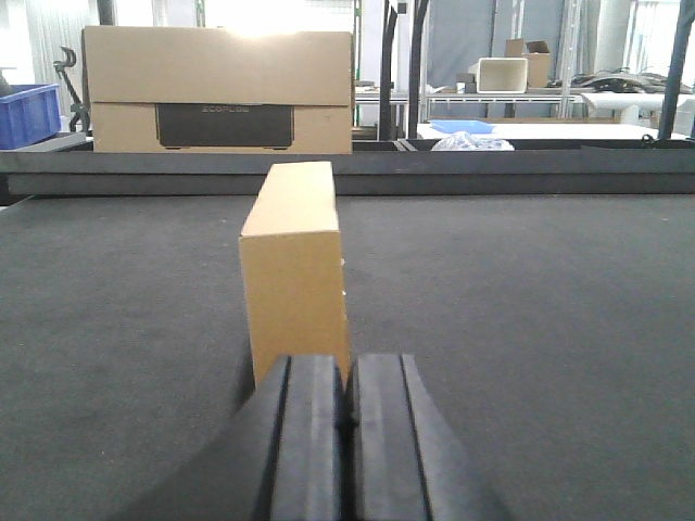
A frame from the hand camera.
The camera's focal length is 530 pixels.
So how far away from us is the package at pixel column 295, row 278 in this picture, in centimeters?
28.9 cm
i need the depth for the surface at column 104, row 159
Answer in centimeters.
94.1 cm
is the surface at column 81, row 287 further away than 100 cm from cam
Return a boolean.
False
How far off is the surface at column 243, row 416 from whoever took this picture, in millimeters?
95 mm
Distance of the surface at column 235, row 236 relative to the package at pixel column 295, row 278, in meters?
0.487 m
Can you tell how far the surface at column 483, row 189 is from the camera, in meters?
1.020 m
